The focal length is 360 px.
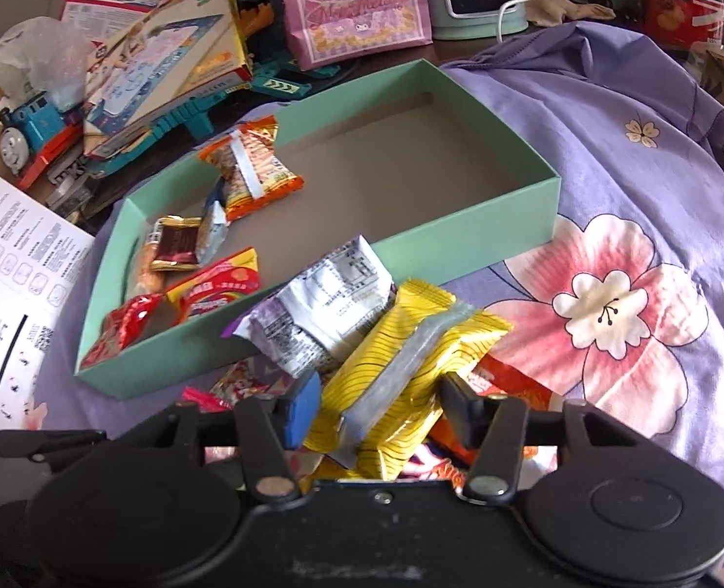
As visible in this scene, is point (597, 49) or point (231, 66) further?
point (231, 66)

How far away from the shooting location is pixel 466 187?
0.899ft

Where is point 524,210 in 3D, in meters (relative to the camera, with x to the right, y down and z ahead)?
(0.097, -0.050, 0.199)

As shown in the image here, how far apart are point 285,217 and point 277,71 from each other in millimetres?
316

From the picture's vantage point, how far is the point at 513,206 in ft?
0.639

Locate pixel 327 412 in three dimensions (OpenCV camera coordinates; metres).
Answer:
(-0.014, 0.047, 0.139)

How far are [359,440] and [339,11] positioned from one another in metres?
0.518

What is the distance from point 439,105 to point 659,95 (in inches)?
10.69

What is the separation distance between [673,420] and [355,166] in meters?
0.327

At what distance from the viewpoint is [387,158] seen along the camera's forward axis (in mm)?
326

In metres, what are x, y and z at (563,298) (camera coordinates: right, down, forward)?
(0.125, 0.003, 0.203)

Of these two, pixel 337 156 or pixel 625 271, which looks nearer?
pixel 625 271

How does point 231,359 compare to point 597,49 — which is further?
point 597,49

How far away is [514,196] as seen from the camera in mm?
188

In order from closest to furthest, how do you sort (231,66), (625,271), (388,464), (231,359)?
1. (388,464)
2. (625,271)
3. (231,359)
4. (231,66)

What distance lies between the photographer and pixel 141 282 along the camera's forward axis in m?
0.298

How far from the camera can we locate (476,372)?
0.193 m

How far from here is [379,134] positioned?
353mm

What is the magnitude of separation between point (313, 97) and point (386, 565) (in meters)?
0.389

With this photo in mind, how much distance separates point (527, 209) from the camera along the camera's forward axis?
199mm

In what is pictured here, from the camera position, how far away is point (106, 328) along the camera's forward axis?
259 mm

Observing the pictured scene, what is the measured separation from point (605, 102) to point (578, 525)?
416 millimetres

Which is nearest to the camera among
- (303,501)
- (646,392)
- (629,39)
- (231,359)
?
(303,501)
